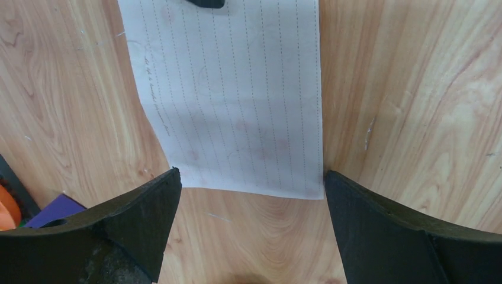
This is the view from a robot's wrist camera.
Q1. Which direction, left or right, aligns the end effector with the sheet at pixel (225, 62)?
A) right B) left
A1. B)

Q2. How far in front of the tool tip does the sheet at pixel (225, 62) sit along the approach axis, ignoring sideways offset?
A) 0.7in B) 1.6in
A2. B)

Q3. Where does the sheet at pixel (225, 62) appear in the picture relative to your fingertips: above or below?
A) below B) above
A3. B)

